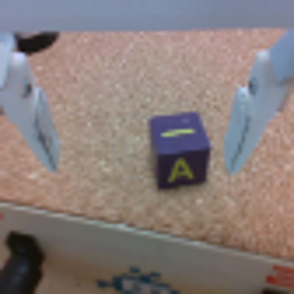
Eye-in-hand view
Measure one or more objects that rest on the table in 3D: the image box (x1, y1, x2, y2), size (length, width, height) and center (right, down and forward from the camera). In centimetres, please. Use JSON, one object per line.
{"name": "purple letter cube", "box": [150, 112, 210, 189], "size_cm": [3.5, 3.4, 3.7], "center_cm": [2.0, 0.4, 24.7]}

